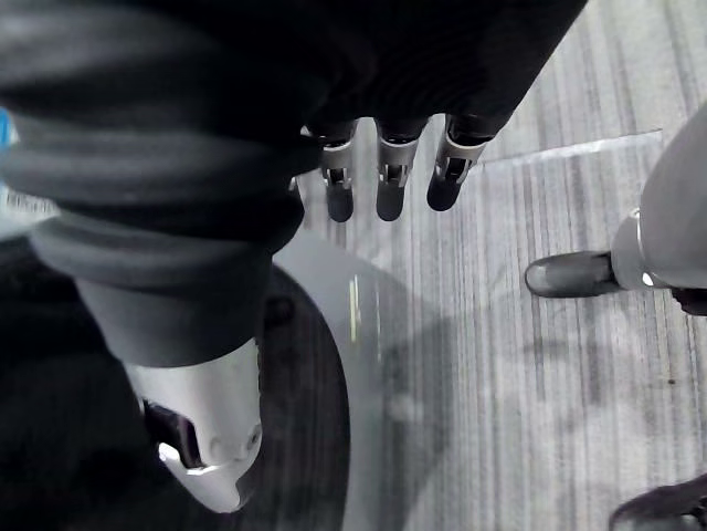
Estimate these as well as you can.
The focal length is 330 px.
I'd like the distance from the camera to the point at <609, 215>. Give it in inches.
20.2 inches
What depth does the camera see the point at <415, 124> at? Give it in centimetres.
11.2 centimetres
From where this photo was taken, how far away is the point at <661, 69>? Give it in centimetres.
50.8 centimetres
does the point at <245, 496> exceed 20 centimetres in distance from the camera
No
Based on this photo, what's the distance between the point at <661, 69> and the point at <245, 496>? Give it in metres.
0.769 metres
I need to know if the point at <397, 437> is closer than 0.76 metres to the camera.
Yes
